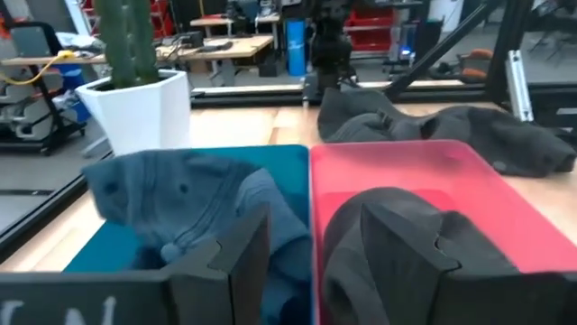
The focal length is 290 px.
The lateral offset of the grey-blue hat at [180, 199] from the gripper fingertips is 10.7 cm to the left.
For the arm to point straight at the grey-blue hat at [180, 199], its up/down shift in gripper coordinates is 5.8 cm down.
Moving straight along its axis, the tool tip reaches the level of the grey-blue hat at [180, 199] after 13.1 cm.
